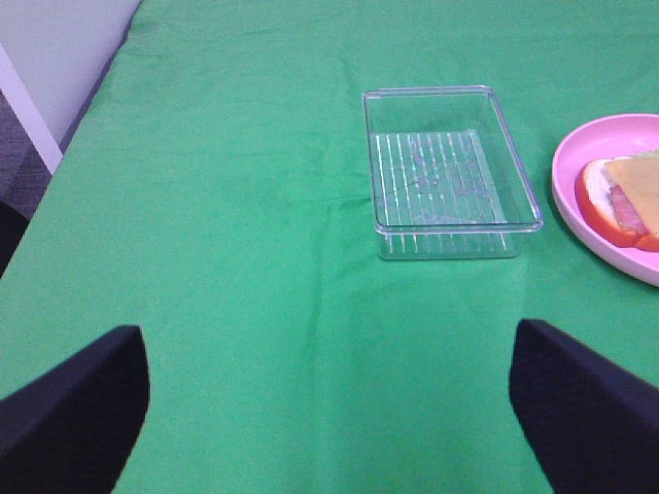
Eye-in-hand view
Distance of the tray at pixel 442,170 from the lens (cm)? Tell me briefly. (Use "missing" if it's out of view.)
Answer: 51.4 cm, roughly.
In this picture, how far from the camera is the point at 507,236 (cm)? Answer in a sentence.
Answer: The point at 507,236 sits about 42.5 cm away.
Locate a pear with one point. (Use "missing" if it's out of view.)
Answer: missing
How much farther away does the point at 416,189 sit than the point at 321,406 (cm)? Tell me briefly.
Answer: Looks like 13.5 cm.
